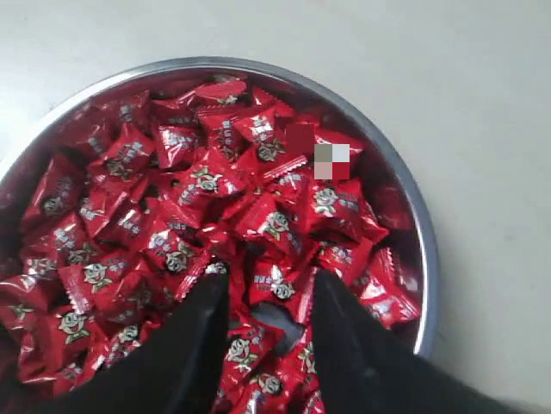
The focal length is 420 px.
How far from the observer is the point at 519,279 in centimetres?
24.5

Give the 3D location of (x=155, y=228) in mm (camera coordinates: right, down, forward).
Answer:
(-64, 22, 229)

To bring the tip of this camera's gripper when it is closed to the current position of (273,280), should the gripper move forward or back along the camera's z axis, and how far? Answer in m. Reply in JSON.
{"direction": "forward", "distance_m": 0.100}

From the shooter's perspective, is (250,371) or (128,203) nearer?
(250,371)

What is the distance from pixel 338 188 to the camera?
244 mm

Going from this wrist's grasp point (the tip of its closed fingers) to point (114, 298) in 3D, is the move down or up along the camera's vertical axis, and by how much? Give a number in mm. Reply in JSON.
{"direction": "down", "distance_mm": 20}

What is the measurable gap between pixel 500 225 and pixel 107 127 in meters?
0.238

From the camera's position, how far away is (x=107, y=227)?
0.230m

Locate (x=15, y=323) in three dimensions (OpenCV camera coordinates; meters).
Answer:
(-0.123, 0.064, 0.204)

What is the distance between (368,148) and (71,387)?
19.0cm

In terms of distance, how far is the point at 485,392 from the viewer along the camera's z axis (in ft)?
0.729

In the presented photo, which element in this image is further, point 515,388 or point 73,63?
point 73,63

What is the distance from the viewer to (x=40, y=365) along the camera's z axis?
7.90 inches

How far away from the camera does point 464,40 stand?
0.309 metres

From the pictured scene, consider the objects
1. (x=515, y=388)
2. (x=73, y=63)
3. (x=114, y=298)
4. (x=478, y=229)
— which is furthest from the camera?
(x=73, y=63)

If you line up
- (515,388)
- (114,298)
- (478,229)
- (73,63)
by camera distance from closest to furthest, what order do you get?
1. (114,298)
2. (515,388)
3. (478,229)
4. (73,63)

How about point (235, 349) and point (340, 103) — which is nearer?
point (235, 349)

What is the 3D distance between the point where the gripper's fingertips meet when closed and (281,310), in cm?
11.4

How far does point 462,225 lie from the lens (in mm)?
256

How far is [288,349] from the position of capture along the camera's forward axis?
0.718 feet

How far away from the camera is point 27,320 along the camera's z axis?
0.206 metres

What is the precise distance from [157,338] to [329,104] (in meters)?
0.188

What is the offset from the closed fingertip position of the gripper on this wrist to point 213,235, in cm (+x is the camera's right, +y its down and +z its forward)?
(-3.1, -0.8, 9.8)

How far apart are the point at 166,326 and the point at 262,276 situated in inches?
5.57

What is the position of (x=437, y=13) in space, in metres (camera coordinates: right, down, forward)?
(0.122, -0.130, 0.319)

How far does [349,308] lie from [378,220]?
15.6cm
